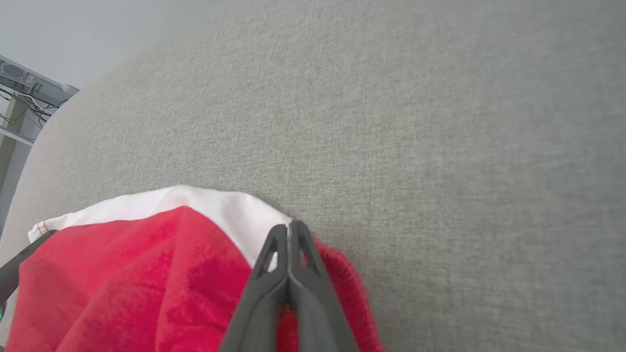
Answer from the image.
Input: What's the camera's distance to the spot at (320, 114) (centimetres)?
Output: About 14.4 cm.
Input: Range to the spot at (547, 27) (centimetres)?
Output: The camera is 11.0 cm from the spot at (547, 27).
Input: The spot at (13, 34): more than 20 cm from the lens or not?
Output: yes
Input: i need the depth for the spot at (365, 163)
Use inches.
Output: It's about 4.8 in away.
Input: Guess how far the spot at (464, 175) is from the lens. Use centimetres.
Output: Estimated at 10.3 cm.
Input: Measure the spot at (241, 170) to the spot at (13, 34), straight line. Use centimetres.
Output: It comes to 77.2 cm.
